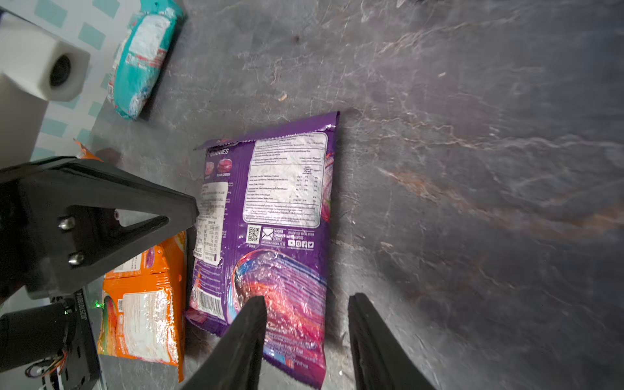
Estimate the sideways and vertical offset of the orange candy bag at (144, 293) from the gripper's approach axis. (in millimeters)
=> left 157 millimetres, down 89 millimetres
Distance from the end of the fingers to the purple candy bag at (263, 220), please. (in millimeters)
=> about 72 millimetres
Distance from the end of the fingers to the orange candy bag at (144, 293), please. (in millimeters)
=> about 198 millimetres
